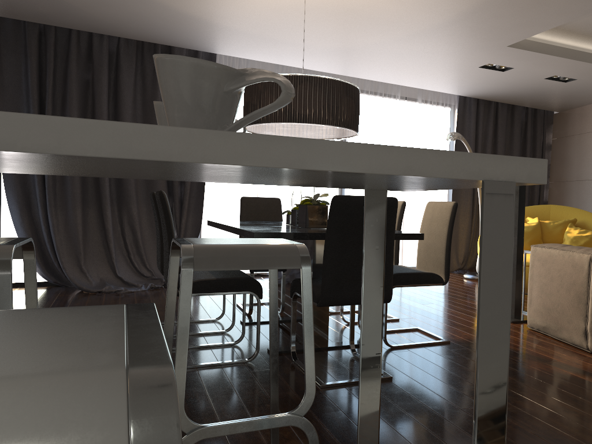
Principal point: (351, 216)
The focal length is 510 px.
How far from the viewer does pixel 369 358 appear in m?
1.40

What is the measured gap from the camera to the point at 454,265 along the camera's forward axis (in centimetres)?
731

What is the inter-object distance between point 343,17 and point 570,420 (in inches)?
136

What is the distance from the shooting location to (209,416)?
7.09 feet

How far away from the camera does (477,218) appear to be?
7658mm

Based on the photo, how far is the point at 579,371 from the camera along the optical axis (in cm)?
293

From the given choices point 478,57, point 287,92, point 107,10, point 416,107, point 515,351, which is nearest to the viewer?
point 287,92

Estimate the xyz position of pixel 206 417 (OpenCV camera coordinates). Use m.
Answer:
(-0.62, 0.85, 2.15)

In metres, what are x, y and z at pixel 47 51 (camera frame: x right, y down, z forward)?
(-2.94, -1.59, 4.90)

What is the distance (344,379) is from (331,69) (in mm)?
4190

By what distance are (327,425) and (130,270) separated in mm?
3868

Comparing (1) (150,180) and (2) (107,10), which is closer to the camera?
(2) (107,10)

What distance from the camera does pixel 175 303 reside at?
1602 mm

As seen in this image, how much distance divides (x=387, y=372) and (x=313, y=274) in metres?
0.75

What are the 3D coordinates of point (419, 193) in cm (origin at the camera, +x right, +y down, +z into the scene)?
(98, -34, 742)

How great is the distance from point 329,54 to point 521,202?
8.36 ft

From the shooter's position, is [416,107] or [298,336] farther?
[416,107]

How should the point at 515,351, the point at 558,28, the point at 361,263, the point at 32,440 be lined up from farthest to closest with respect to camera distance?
the point at 558,28
the point at 515,351
the point at 361,263
the point at 32,440

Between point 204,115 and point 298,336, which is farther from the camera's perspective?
point 298,336

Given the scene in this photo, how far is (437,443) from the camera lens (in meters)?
1.98

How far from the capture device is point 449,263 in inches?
136

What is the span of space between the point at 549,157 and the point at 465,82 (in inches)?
107

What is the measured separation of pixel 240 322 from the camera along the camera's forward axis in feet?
12.6
